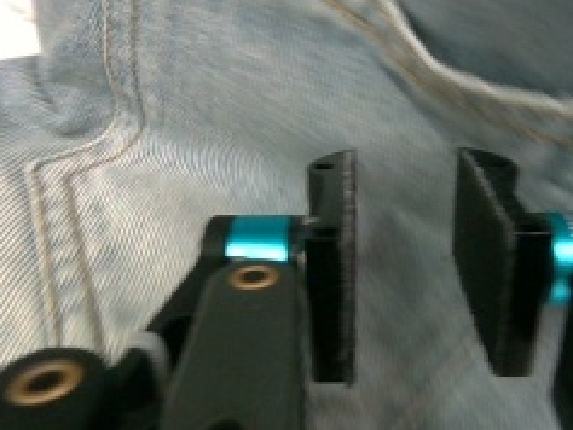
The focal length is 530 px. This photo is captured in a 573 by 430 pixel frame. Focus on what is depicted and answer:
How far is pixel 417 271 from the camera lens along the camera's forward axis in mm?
137

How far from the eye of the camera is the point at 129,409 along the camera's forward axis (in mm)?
63

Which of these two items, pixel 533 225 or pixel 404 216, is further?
pixel 404 216

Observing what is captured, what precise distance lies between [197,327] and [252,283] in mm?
11

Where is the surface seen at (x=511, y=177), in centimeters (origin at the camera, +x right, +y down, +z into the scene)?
(4.3, -0.7, 9.5)

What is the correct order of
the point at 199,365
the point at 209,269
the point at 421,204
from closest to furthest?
the point at 199,365
the point at 209,269
the point at 421,204

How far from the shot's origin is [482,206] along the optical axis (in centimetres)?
9.2

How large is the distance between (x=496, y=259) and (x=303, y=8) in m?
0.093

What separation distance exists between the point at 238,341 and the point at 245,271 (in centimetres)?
1.5

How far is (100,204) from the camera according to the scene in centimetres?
18.0

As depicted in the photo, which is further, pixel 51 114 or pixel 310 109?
pixel 51 114

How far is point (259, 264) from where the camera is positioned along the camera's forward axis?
77 millimetres

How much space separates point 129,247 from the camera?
17.3 centimetres

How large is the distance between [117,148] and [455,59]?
11.5cm

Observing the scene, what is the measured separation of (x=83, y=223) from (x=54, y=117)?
42mm

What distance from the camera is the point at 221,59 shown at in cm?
16.4

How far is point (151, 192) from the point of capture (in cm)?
17.7

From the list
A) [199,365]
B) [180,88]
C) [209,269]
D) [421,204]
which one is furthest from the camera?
[180,88]

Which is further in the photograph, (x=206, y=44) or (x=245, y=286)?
(x=206, y=44)

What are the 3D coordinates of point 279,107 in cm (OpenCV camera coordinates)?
(-0.2, -3.2, 15.9)

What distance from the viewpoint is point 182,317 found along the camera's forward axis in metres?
0.075

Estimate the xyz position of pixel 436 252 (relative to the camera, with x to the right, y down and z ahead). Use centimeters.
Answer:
(4.0, 1.0, 13.6)
